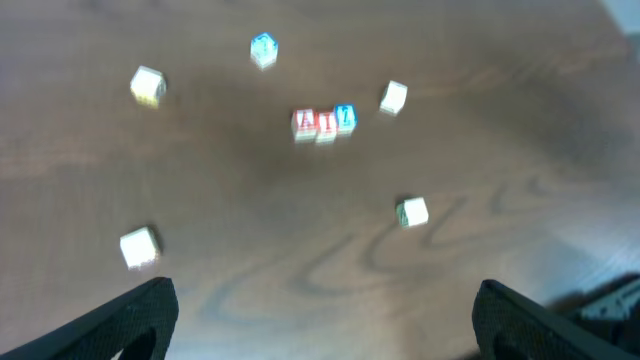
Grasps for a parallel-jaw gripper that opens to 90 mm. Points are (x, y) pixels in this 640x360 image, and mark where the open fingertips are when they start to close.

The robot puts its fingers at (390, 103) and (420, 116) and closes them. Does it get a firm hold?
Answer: No

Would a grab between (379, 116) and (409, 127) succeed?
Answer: No

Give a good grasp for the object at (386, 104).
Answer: [[375, 95], [405, 106]]

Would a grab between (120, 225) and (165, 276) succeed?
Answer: Yes

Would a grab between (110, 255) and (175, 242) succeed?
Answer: Yes

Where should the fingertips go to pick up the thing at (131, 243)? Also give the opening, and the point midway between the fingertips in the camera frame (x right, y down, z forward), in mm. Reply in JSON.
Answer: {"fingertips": [[120, 260], [166, 238]], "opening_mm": 53, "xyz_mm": [-208, 80, 377]}

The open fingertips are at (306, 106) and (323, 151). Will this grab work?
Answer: Yes

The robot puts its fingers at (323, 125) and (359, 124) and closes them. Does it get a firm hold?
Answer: No

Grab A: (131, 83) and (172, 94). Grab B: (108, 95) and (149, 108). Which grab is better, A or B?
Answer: A

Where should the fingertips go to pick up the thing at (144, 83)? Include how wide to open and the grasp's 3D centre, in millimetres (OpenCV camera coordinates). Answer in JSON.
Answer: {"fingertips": [[135, 111], [164, 74]], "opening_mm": 68, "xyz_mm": [-234, -120, 439]}

